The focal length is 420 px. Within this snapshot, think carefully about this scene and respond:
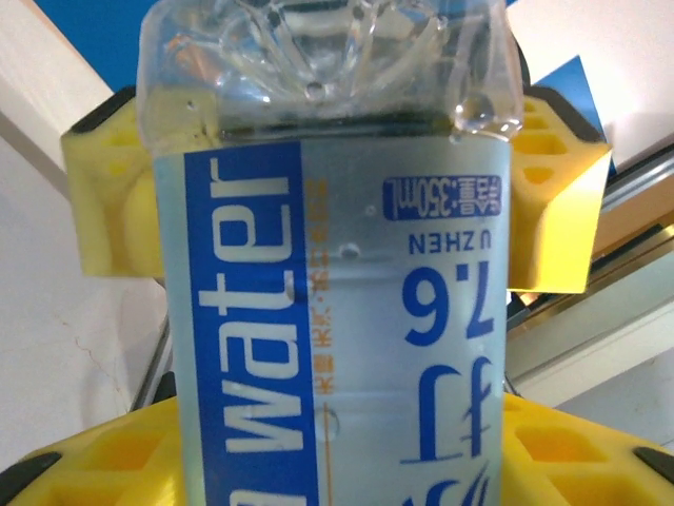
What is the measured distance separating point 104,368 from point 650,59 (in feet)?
2.708

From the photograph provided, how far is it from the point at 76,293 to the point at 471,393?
0.544 meters

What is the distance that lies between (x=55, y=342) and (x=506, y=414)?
1.590 ft

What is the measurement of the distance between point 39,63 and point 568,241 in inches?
27.74

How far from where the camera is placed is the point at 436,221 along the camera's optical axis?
5.5 centimetres

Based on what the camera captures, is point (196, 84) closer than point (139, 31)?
Yes

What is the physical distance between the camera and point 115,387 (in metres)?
0.463

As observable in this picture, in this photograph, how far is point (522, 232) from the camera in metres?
0.065

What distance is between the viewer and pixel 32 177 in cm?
53.3

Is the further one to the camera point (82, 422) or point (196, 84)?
point (82, 422)

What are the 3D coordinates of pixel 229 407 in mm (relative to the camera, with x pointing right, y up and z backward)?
(-15, -21, -57)

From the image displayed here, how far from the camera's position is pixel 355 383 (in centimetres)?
5.5

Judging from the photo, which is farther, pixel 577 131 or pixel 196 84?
pixel 577 131

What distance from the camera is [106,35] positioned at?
55.1cm

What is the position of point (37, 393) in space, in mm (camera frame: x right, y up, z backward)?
(-279, -131, -381)

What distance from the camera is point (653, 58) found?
585mm

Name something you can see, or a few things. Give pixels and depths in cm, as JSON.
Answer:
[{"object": "bottle", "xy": [337, 316], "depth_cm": 5.5}]

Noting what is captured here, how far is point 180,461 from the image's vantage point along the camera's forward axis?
0.203 feet
